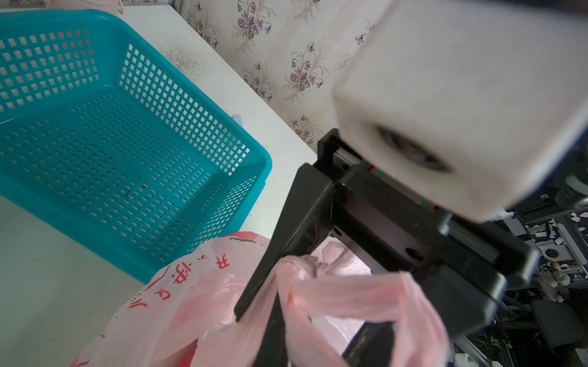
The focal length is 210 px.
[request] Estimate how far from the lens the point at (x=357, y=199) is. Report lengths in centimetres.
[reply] Seen from the camera, the point at (x=357, y=199) lies at a depth of 10.6 centimetres.
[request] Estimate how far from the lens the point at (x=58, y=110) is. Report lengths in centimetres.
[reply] Seen from the camera, the point at (x=58, y=110) lies at a depth of 31.3 centimetres.
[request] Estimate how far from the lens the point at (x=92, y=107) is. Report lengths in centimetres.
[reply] Seen from the camera, the point at (x=92, y=107) lies at a depth of 34.2 centimetres.
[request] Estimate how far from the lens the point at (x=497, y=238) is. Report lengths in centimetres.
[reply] Seen from the camera, the point at (x=497, y=238) lies at a depth of 9.0 centimetres.
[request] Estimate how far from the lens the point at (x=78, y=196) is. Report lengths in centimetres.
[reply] Seen from the camera, the point at (x=78, y=196) lies at a depth of 28.3 centimetres.
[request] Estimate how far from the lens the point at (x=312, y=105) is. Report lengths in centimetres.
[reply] Seen from the camera, the point at (x=312, y=105) lies at a depth of 69.0 centimetres.
